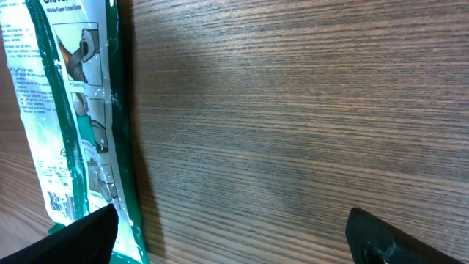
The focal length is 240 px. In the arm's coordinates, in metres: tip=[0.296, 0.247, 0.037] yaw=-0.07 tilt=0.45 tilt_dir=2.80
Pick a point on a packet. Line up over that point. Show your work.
Packet: at (72, 110)
Where the gripper would land: (267, 169)
Gap right in the image ~ -0.157 m
Gap up in the image ~ 0.020 m
Image right, in the arm's axes = (cos(yaw), sin(yaw)) = (cos(-0.07), sin(-0.07)) = (0.998, -0.070)
Image up, in the arm's axes = (-sin(yaw), cos(yaw)) = (0.070, 0.998)
Move = gap right * image right + gap up * image up = -0.157 * (0.998, -0.070) + 0.020 * (0.070, 0.998) = (-0.155, 0.031) m
Goal = tip + move = (0.296, 0.247) + (-0.155, 0.031) = (0.141, 0.278) m
Distance to move = sqrt((-0.155)**2 + 0.031**2) = 0.158 m
Lined up to begin with (within 0.02 m)? 0.158 >= 0.02, so no
